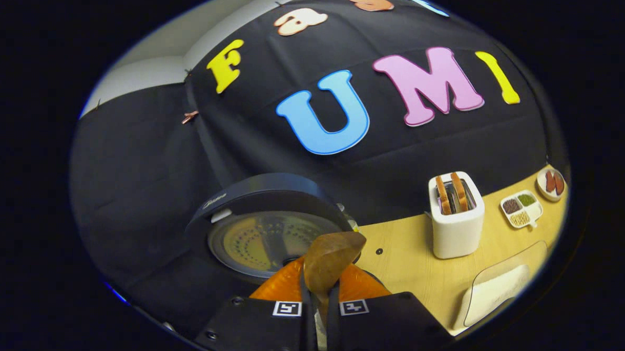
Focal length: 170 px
depth difference (the spot at (361, 204) farther than the holder near (456, 216)) (m) = 0.415
z offset the spot at (179, 184) from the spot at (368, 252) (m) = 0.292
the spot at (368, 252) / the holder near (456, 216) distance (m) = 0.337
range the spot at (374, 140) to the spot at (409, 163) (m) = 0.161
